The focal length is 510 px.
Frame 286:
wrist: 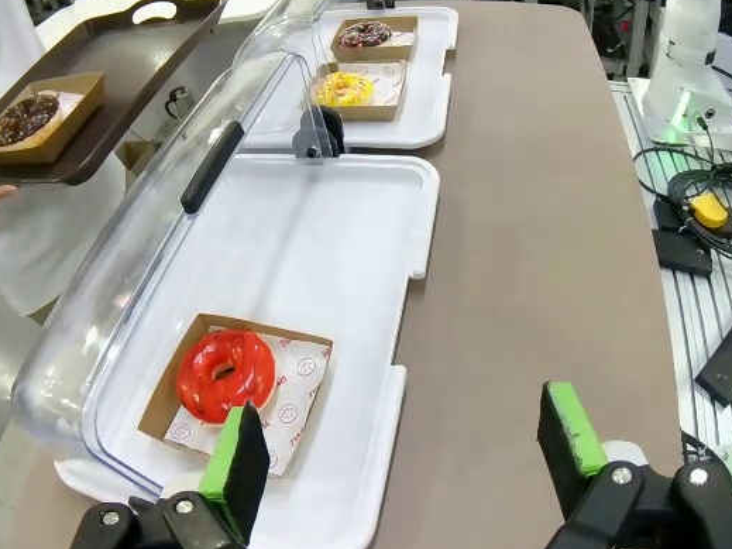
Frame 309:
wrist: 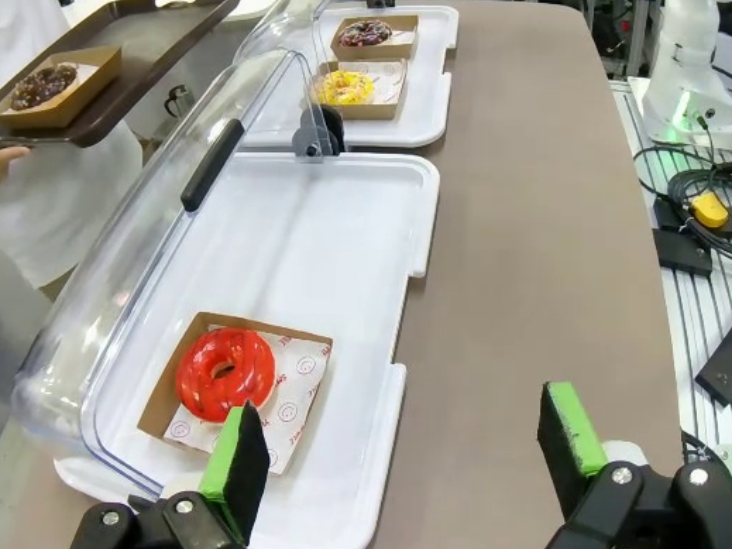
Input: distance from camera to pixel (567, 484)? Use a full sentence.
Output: The distance from the camera to pixel (567, 484) is 107 millimeters.
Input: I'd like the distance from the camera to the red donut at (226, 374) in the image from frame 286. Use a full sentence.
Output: The camera sees the red donut at (226, 374) in the image from frame 286 at a depth of 433 millimeters.
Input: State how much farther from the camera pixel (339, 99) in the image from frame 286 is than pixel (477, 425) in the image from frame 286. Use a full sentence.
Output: Measured from the camera, pixel (339, 99) in the image from frame 286 sits behind pixel (477, 425) in the image from frame 286 by 284 millimeters.
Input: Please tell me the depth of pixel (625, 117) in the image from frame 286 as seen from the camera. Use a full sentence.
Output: Pixel (625, 117) in the image from frame 286 lies at roughly 891 millimeters from the camera.
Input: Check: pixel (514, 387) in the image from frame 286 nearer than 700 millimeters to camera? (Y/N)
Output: Y
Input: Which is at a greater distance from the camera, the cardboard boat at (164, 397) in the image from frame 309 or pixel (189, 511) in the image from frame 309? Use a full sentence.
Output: In terms of distance to the camera, between the cardboard boat at (164, 397) in the image from frame 309 and pixel (189, 511) in the image from frame 309 the larger belongs to the cardboard boat at (164, 397) in the image from frame 309.
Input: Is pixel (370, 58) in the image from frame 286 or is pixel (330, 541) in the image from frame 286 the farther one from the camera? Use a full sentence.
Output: Between pixel (370, 58) in the image from frame 286 and pixel (330, 541) in the image from frame 286, the greater distance from the camera belongs to pixel (370, 58) in the image from frame 286.
